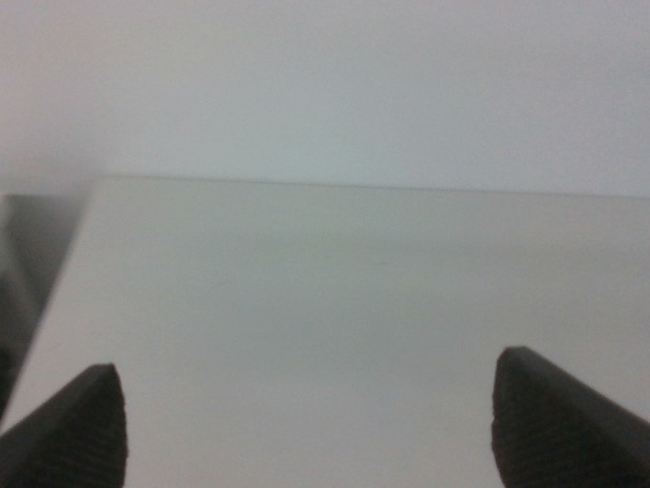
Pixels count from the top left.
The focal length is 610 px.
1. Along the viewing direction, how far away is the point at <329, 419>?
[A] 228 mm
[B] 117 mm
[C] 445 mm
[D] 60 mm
C
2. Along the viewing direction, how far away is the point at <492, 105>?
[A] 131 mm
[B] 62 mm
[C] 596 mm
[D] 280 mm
C
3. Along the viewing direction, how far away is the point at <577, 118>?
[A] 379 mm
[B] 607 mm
B
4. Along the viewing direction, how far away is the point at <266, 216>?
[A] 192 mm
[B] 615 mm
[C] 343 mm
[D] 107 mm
B
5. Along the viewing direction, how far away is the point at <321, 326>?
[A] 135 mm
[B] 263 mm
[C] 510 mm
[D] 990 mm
C
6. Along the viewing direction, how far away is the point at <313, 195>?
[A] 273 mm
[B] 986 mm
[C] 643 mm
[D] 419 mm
C
